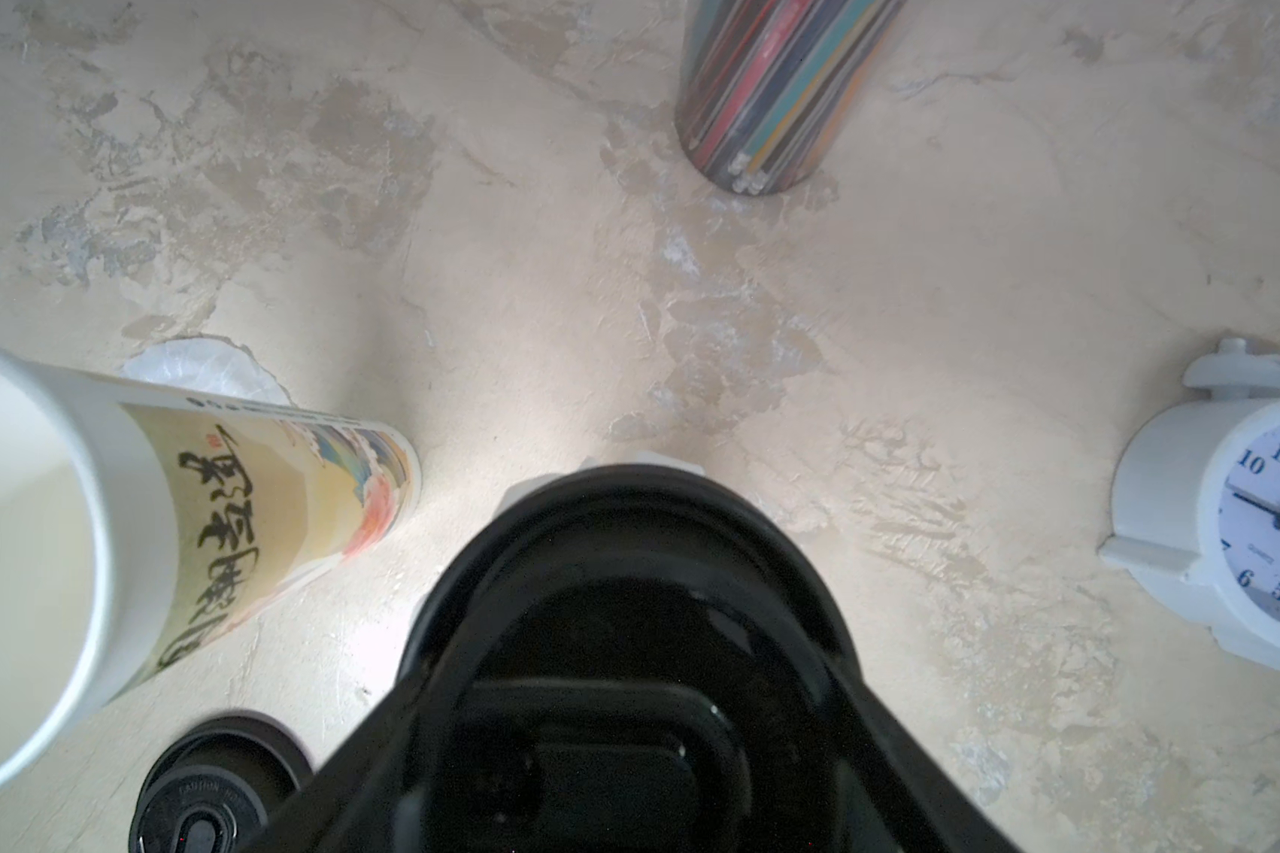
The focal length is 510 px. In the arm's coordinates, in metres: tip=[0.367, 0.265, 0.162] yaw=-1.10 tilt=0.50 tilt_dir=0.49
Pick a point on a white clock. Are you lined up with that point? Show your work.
White clock: at (1205, 508)
Going straight down, the gripper lands at: (633, 519)
Error right in the image ≈ 0.249 m
Error up in the image ≈ 0.015 m
Image right, in the arm's axes = (cos(yaw), sin(yaw)) = (cos(-1.10), sin(-1.10)) = (0.454, -0.891)
Image up, in the arm's axes = (-sin(yaw), cos(yaw)) = (0.891, 0.454)
Move = error right × image right + error up × image up = 0.249 × (0.454, -0.891) + 0.015 × (0.891, 0.454) = (0.126, -0.215) m
Target = tip + move = (0.367, 0.265) + (0.126, -0.215) = (0.493, 0.050) m
Length of the move = √(0.126² + (-0.215)²) = 0.249 m
Lined up (within 0.02 m)? 0.249 ≥ 0.02, so no
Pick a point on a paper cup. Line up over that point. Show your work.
Paper cup: at (122, 511)
Going straight down, the gripper lands at: (633, 519)
Error right in the image ≈ -0.105 m
Error up in the image ≈ 0.029 m
Image right, in the arm's axes = (cos(yaw), sin(yaw)) = (cos(-1.10), sin(-1.10)) = (0.454, -0.891)
Image up, in the arm's axes = (-sin(yaw), cos(yaw)) = (0.891, 0.454)
Move = error right × image right + error up × image up = -0.105 × (0.454, -0.891) + 0.029 × (0.891, 0.454) = (-0.022, 0.107) m
Target = tip + move = (0.367, 0.265) + (-0.022, 0.107) = (0.345, 0.372) m
Length of the move = √((-0.022)² + 0.107²) = 0.109 m
Lined up before the move (within 0.02 m)? 0.109 ≥ 0.02, so no
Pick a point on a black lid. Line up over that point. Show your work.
Black lid: at (222, 778)
Going straight down, the gripper lands at: (633, 519)
Error right in the image ≈ -0.198 m
Error up in the image ≈ -0.115 m
Image right, in the arm's axes = (cos(yaw), sin(yaw)) = (cos(-1.10), sin(-1.10)) = (0.454, -0.891)
Image up, in the arm's axes = (-sin(yaw), cos(yaw)) = (0.891, 0.454)
Move = error right × image right + error up × image up = -0.198 × (0.454, -0.891) + (-0.115) × (0.891, 0.454) = (-0.192, 0.124) m
Target = tip + move = (0.367, 0.265) + (-0.192, 0.124) = (0.175, 0.389) m
Length of the move = √((-0.192)² + 0.124²) = 0.229 m
Lined up before the move (within 0.02 m)? 0.229 ≥ 0.02, so no
